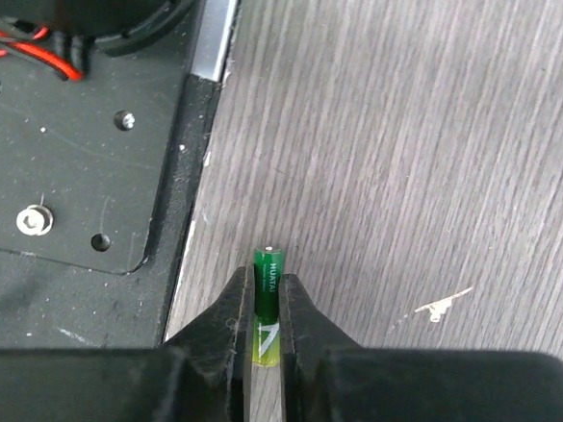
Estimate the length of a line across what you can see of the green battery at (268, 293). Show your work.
True span ~ 4.2 cm
Edge pixels: (267, 365), (269, 246)
Span in pixels = sqrt((269 - 267)**2 + (365 - 246)**2) = 119 px
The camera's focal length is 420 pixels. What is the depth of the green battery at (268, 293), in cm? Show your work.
Distance from the camera = focal length * true span / span in pixels = 420 * 4.2 / 119 = 14.8 cm
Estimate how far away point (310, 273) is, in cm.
15.4
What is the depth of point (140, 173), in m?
0.133
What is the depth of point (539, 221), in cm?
15.7
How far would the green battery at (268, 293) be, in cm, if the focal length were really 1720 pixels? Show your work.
Distance from the camera = focal length * true span / span in pixels = 1720 * 4.2 / 119 = 60.7 cm
